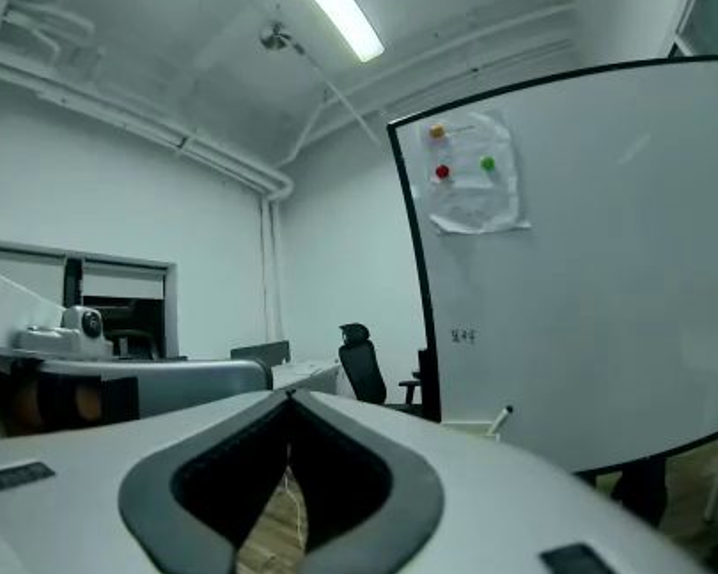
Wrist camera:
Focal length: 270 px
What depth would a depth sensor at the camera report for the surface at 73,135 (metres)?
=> 1.1 metres
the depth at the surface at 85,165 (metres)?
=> 1.2 metres
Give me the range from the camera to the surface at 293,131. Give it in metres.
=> 2.8 metres
